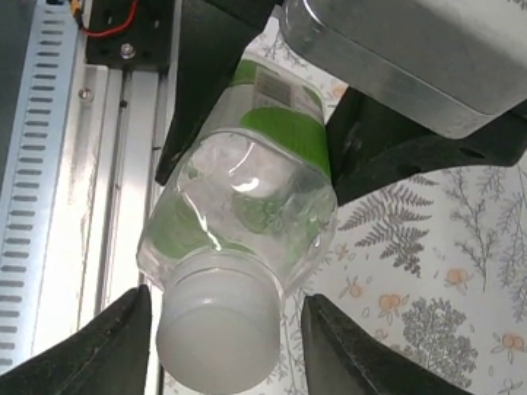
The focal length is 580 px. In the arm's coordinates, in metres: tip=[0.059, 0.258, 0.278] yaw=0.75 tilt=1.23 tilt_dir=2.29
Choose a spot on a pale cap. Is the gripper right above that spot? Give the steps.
Pale cap: at (218, 340)
Where the gripper would land: (225, 304)
Gap right in the picture ≈ -0.002 m
Gap up in the picture ≈ -0.011 m
Picture right, in the arm's axes = (cos(yaw), sin(yaw)) = (cos(0.75), sin(0.75)) = (0.732, 0.682)
Picture up, in the arm's axes = (-sin(yaw), cos(yaw)) = (-0.682, 0.732)
Move = gap right · picture right + gap up · picture up = -0.002 · (0.732, 0.682) + (-0.011) · (-0.682, 0.732) = (0.006, -0.009) m
New position = tip + move = (0.059, 0.258) + (0.006, -0.009) = (0.065, 0.249) m
Distance to move = √(0.006² + (-0.009)²) = 0.011 m
Lined up (within 0.02 m)? 0.011 < 0.02, so yes
